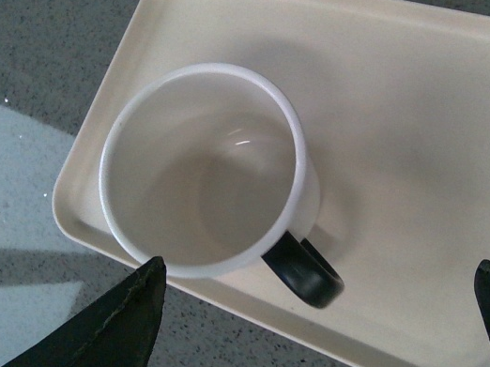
If the end effector travels 30 centimetres straight along where it's pointed, does it stop short of the mug? Reply YES or NO.
Answer: NO
If you want to line up with the mug, is it a left or a right move?
Answer: left
